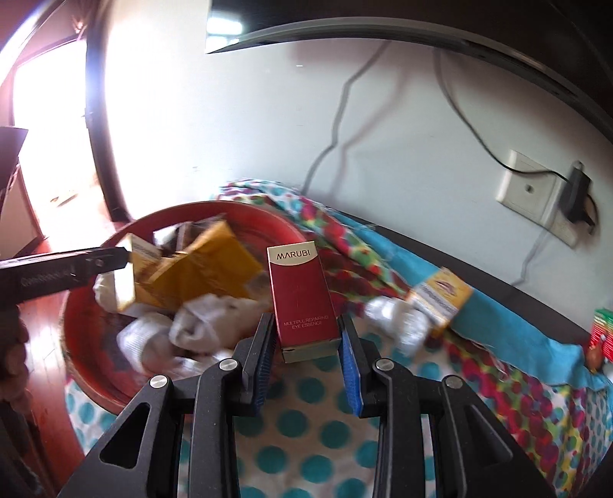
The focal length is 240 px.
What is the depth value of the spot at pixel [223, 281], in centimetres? Somewhere near 21 cm.
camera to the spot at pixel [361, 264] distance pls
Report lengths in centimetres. Close to 30 cm.
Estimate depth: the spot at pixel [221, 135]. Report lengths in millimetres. Close to 500 mm.
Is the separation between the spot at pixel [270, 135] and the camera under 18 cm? no
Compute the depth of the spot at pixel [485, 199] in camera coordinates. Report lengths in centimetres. The camera is 27 cm from the spot at pixel [485, 199].
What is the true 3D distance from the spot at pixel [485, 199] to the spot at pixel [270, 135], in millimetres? My estimate is 411 mm.
